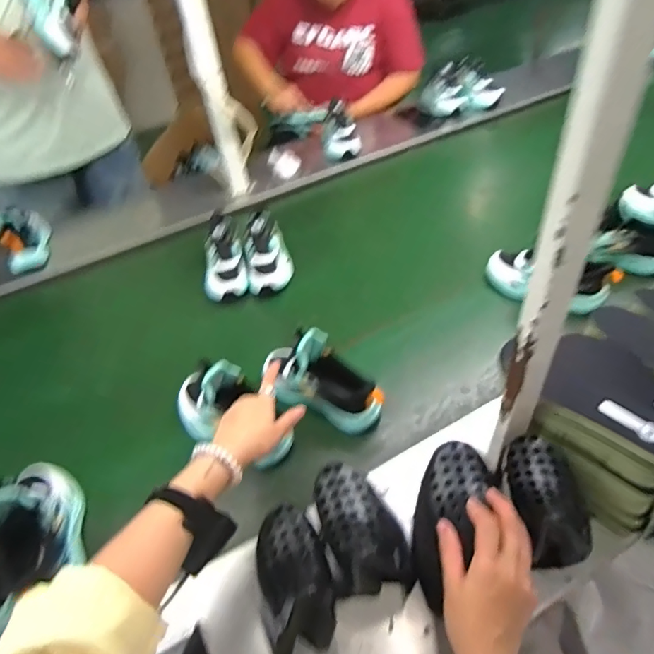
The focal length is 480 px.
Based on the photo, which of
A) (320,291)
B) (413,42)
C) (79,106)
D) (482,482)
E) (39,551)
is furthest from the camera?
(413,42)

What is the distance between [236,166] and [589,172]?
3.237 feet

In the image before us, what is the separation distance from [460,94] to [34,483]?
1.43 metres

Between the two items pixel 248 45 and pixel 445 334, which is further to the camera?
pixel 248 45

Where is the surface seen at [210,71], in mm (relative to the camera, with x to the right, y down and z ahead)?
(-254, -557, 1048)

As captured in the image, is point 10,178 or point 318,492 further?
point 10,178

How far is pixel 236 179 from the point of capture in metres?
1.20

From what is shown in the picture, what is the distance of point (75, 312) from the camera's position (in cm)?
94.5

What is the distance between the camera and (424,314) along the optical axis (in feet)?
2.99

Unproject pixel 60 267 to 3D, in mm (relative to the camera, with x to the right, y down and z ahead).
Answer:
(-621, -139, 1119)

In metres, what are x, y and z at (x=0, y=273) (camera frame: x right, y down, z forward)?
(-0.727, -0.119, 1.068)

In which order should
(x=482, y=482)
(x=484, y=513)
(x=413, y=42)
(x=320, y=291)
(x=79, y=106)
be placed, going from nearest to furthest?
(x=484, y=513) < (x=482, y=482) < (x=320, y=291) < (x=79, y=106) < (x=413, y=42)

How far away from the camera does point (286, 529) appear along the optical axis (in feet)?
1.73

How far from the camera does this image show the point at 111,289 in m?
0.98

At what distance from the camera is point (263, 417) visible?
0.58m

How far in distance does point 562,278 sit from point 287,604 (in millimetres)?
389

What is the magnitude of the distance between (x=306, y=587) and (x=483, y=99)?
4.628 feet

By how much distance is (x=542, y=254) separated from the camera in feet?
1.26

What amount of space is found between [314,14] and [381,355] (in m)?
1.22

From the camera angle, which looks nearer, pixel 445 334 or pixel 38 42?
pixel 445 334

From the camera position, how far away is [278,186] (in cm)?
124.0

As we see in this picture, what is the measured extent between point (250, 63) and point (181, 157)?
22.01 inches

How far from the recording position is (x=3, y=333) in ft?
3.02
